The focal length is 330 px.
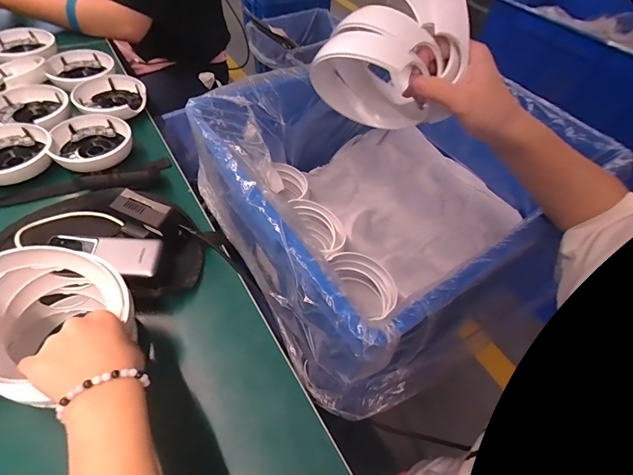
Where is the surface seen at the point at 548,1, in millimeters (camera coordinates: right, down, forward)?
(853, -869, 1208)

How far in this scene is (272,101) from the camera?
1.622ft

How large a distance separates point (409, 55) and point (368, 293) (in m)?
0.33

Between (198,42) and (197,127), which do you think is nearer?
(197,127)

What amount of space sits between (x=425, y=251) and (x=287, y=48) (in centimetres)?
163.5

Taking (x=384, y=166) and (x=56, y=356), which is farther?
(x=384, y=166)

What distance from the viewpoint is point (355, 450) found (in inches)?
21.97

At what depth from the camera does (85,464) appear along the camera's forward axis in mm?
209

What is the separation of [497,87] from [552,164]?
0.329ft

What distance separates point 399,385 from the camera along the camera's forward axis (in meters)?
0.40

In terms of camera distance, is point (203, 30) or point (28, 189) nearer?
point (28, 189)

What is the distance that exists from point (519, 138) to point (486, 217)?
0.37m

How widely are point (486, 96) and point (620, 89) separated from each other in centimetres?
89.8

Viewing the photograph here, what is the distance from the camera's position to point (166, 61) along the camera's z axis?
1.01 m

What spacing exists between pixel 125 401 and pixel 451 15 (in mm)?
383

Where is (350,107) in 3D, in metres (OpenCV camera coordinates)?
(0.038, -0.145, 0.370)

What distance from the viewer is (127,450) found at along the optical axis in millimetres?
214

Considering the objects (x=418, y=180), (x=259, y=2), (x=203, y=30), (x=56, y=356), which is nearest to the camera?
(x=56, y=356)

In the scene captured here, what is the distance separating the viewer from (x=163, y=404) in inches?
13.21

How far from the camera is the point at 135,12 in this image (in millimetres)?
781

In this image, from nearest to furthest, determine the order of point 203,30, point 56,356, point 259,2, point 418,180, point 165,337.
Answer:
point 56,356, point 165,337, point 418,180, point 203,30, point 259,2

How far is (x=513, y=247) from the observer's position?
0.35m

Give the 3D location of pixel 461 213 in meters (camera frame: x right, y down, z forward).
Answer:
(0.282, -0.047, 0.640)
